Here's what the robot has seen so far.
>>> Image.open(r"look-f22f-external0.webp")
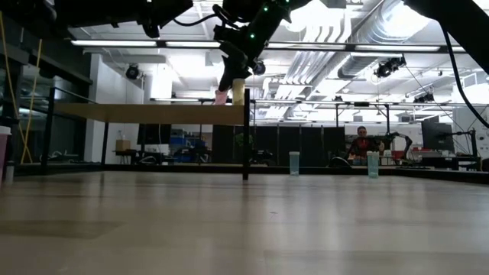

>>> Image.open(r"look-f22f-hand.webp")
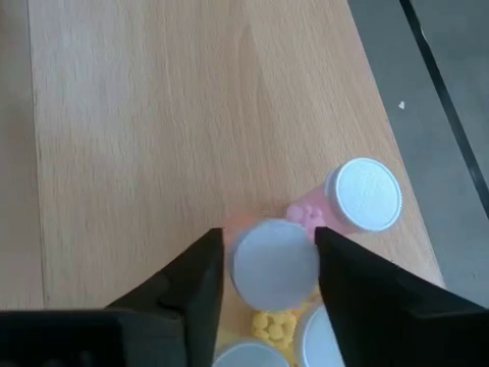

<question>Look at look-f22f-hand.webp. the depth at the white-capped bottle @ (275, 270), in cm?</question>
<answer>9.7</answer>
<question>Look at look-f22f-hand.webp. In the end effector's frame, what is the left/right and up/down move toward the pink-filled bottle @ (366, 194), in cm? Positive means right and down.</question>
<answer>(3.1, -1.3)</answer>
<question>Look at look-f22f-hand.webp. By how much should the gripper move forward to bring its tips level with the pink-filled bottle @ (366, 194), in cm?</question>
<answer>0.8</answer>
